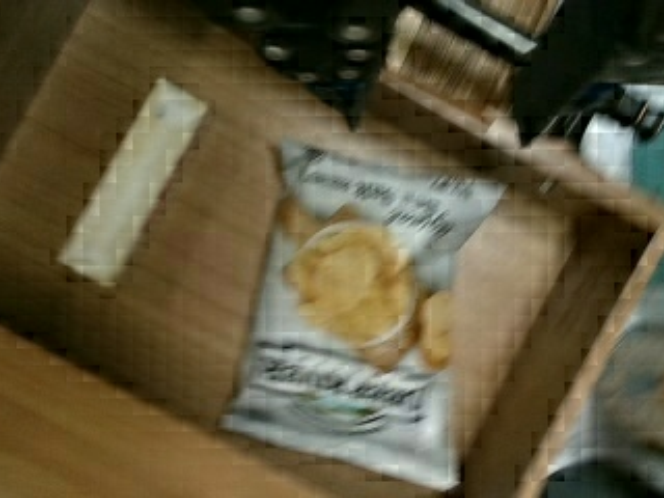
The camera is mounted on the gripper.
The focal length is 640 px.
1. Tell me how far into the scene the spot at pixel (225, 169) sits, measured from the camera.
39 cm
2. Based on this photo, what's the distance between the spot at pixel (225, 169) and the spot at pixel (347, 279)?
11 cm
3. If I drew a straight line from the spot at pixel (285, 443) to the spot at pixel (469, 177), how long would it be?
19 cm
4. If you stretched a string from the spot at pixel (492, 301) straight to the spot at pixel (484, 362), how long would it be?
4 cm
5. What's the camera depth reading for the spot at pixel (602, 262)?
35 cm
